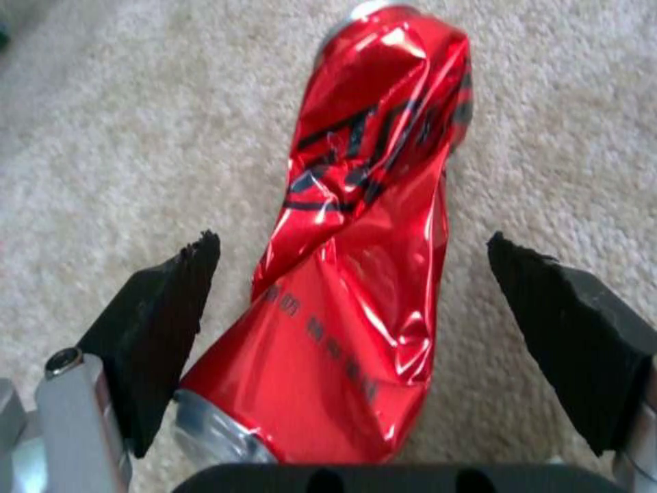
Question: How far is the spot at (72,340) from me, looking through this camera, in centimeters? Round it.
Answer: It's about 15 centimeters away.

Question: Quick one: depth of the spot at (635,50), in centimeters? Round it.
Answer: 15 centimeters or so.

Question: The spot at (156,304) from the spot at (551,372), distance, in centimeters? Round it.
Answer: approx 11 centimeters

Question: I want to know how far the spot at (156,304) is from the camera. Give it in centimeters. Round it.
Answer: It's 8 centimeters away.

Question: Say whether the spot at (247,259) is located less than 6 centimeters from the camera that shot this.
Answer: Nope.

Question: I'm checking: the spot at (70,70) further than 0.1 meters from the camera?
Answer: Yep.

